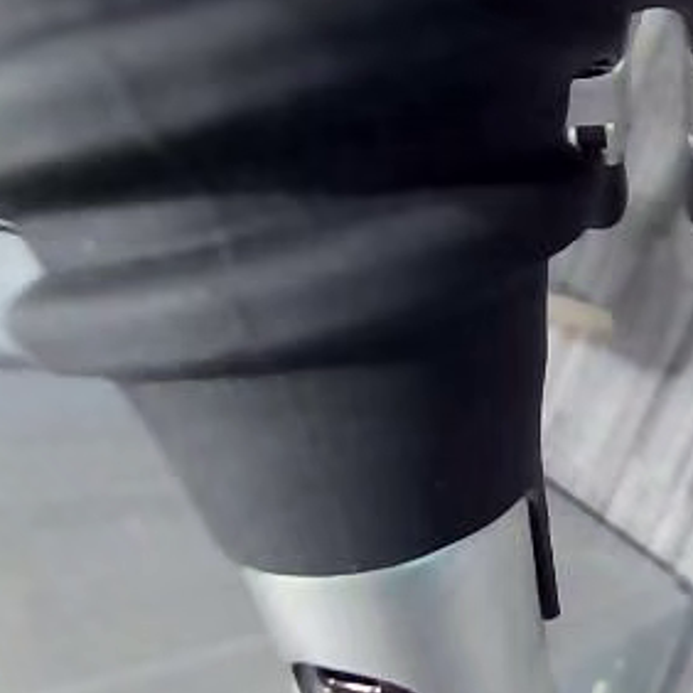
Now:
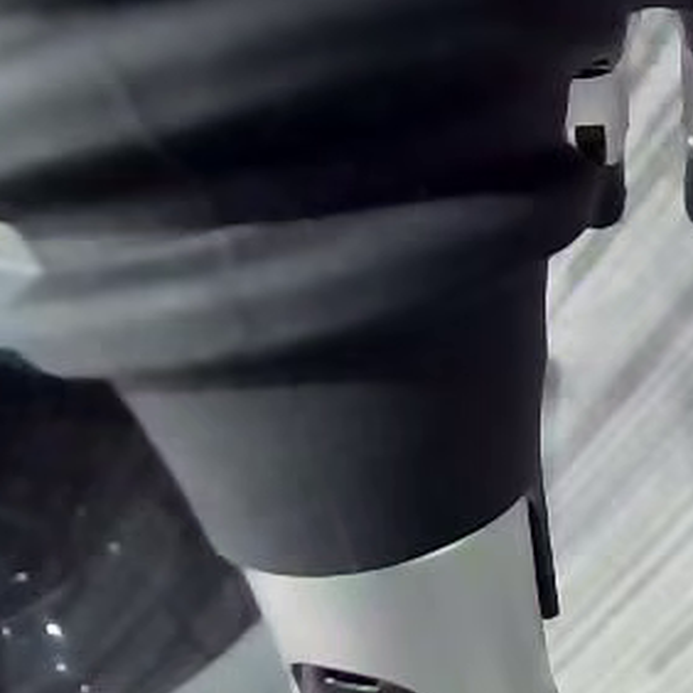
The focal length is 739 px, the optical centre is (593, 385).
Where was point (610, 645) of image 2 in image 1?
out of view
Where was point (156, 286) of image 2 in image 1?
on the gripper
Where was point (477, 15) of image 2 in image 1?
on the gripper
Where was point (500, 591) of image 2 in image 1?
on the gripper
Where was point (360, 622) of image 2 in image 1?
on the gripper
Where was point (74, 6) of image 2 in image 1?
on the gripper
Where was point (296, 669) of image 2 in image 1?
on the gripper
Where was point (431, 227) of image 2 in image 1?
on the gripper
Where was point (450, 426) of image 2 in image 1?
on the gripper
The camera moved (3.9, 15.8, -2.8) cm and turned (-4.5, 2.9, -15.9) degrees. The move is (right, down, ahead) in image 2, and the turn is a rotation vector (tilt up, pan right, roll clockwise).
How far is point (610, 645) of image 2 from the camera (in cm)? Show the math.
Match in image 1: out of view, so can't triangulate
Depth by eye ~ 70.0 cm
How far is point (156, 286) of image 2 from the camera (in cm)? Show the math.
Match in image 1: it moves with the camera, so can't triangulate
Depth by eye ~ 4.6 cm
